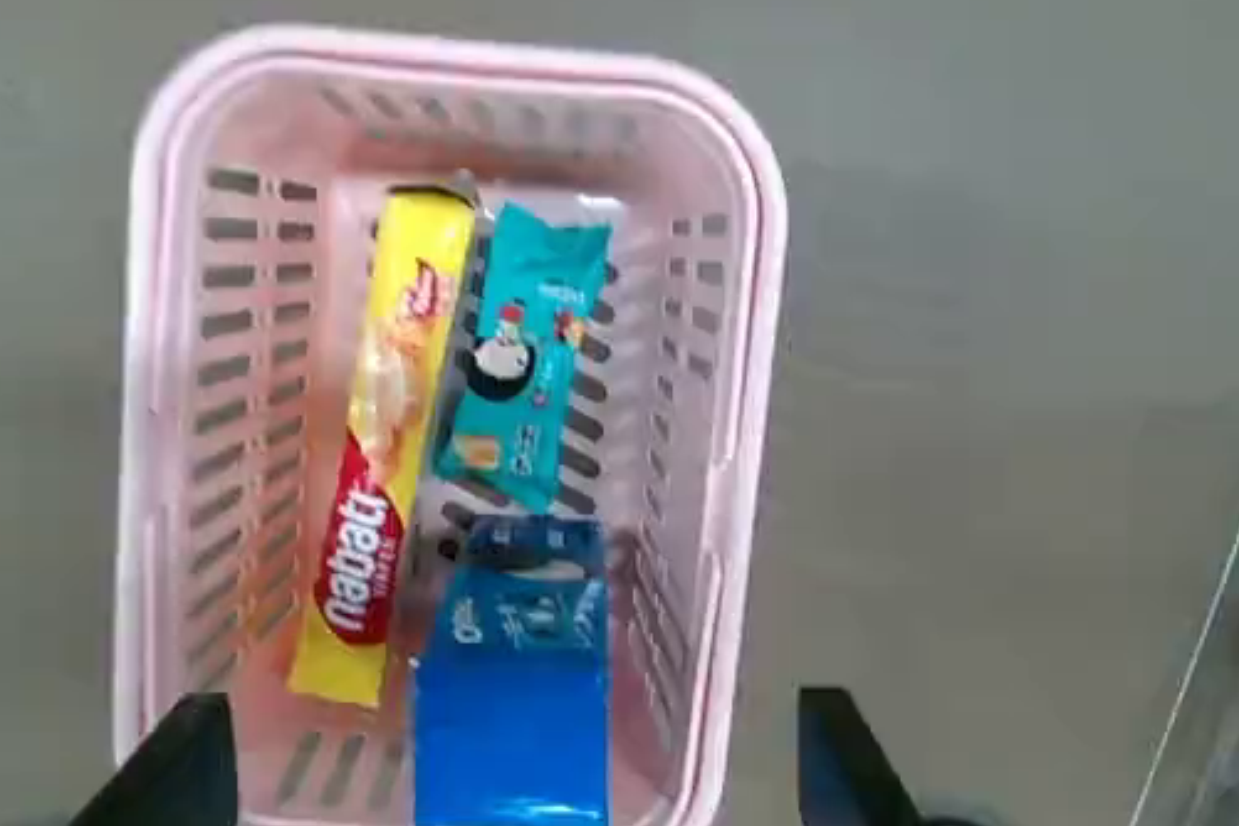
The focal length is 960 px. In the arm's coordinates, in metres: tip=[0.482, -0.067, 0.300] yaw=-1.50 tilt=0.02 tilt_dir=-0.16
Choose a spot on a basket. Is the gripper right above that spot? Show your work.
Basket: at (181, 332)
Going straight down, the gripper lands at: (557, 429)
Offset right in the image ≈ -0.118 m
Offset up in the image ≈ 0.049 m
Image right, in the arm's axes = (cos(yaw), sin(yaw)) = (cos(-1.50), sin(-1.50)) = (0.071, -0.997)
Image up, in the arm's axes = (-sin(yaw), cos(yaw)) = (0.997, 0.071)
Move = offset right * image right + offset up * image up = -0.118 * (0.071, -0.997) + 0.049 * (0.997, 0.071) = (0.040, 0.121) m
Target = tip + move = (0.482, -0.067) + (0.040, 0.121) = (0.522, 0.054) m
Distance to move = sqrt(0.040^2 + 0.121^2) = 0.127 m
Lined up (within 0.02 m)? 0.127 >= 0.02, so no
